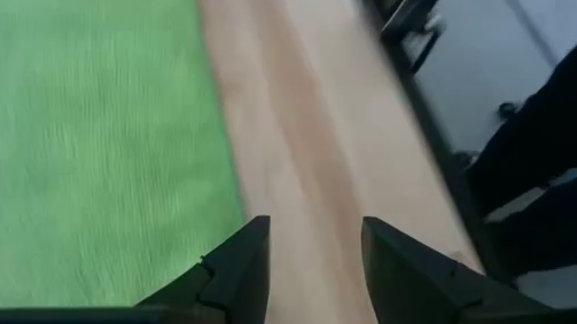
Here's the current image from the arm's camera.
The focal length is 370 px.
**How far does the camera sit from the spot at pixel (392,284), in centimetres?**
The spot at pixel (392,284) sits about 8.2 centimetres away.

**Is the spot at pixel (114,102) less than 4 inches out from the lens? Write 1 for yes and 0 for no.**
0

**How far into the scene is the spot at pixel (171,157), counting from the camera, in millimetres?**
The camera is 207 millimetres from the spot at pixel (171,157).

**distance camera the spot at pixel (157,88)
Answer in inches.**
Around 8.9 inches.

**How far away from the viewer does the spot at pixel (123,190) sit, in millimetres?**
The camera is 192 millimetres from the spot at pixel (123,190).

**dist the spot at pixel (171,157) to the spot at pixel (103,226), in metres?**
About 0.050 metres.

